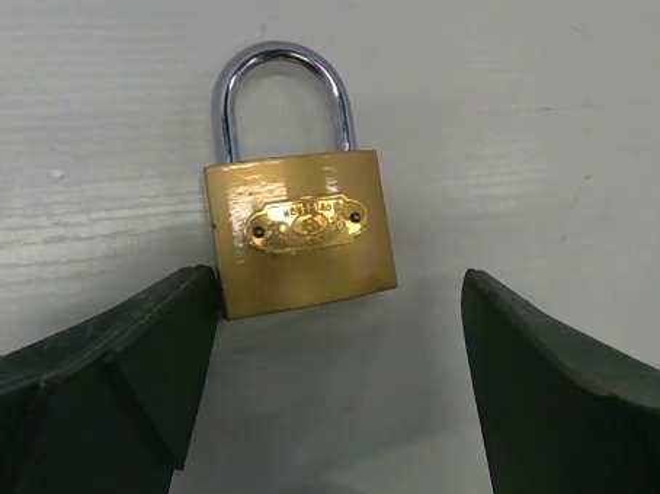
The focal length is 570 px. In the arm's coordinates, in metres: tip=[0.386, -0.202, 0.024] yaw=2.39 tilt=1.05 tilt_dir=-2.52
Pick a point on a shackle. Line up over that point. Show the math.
Shackle: pixel (263, 53)
Where the gripper would land: (335, 276)
Gap right in the picture ≈ -0.019 m
Gap up in the picture ≈ 0.063 m
Picture right, in the arm's axes = (cos(yaw), sin(yaw)) = (cos(2.39), sin(2.39)) = (-0.731, 0.683)
Picture up, in the arm's axes = (-sin(yaw), cos(yaw)) = (-0.683, -0.731)
Move = gap right * picture right + gap up * picture up = -0.019 * (-0.731, 0.683) + 0.063 * (-0.683, -0.731) = (-0.029, -0.059) m
Target = tip + move = (0.386, -0.202) + (-0.029, -0.059) = (0.357, -0.261) m
Length of the move = sqrt((-0.029)^2 + (-0.059)^2) = 0.066 m
Lined up before the move (within 0.02 m)? 0.066 >= 0.02, so no
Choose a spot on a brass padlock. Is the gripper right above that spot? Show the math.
Brass padlock: pixel (301, 239)
Where the gripper would land: (335, 276)
Gap right in the picture ≈ -0.009 m
Gap up in the picture ≈ 0.009 m
Picture right, in the arm's axes = (cos(yaw), sin(yaw)) = (cos(2.39), sin(2.39)) = (-0.731, 0.683)
Picture up, in the arm's axes = (-sin(yaw), cos(yaw)) = (-0.683, -0.731)
Move = gap right * picture right + gap up * picture up = -0.009 * (-0.731, 0.683) + 0.009 * (-0.683, -0.731) = (0.000, -0.013) m
Target = tip + move = (0.386, -0.202) + (0.000, -0.013) = (0.386, -0.215) m
Length of the move = sqrt(0.000^2 + (-0.013)^2) = 0.013 m
Lined up (within 0.02 m)? 0.013 < 0.02, so yes
